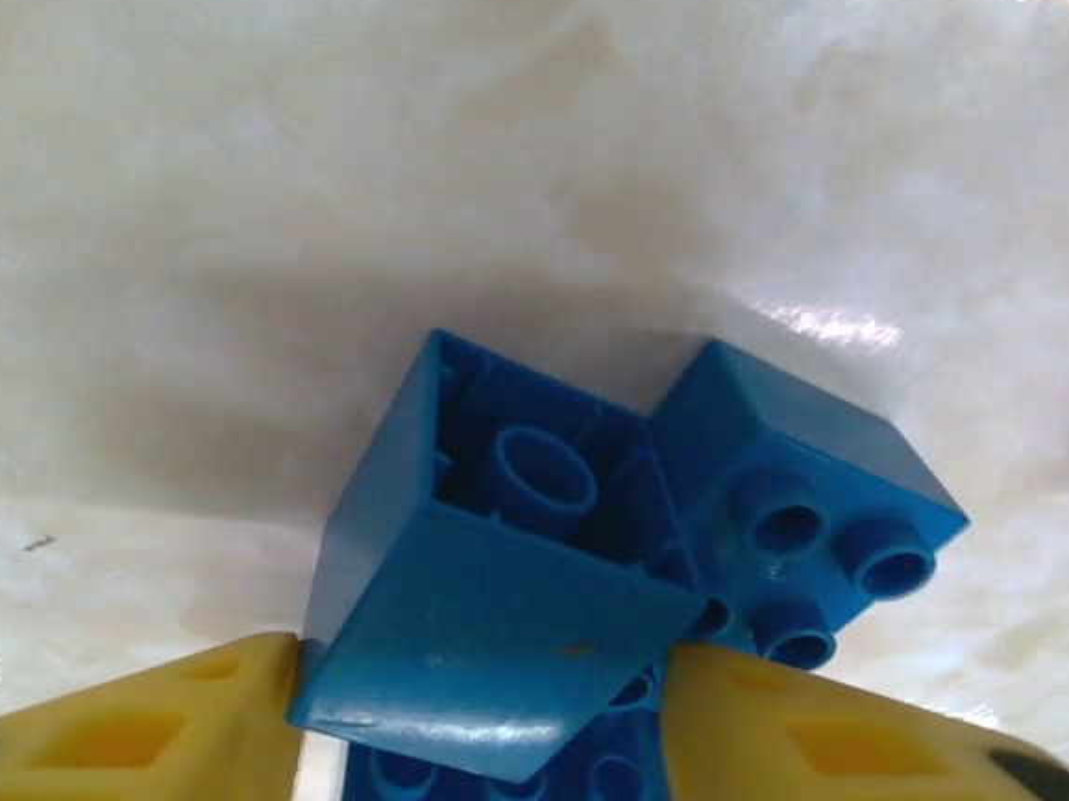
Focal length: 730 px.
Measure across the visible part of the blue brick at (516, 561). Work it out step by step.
Real span ≈ 4.8 cm
Opposite edges: (431, 762), (588, 394)
Span in the image = √((588 - 431)² + (762 - 394)²) = 400 px
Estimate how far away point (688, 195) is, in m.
0.08
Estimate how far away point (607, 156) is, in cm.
7.7
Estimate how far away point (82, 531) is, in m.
0.11
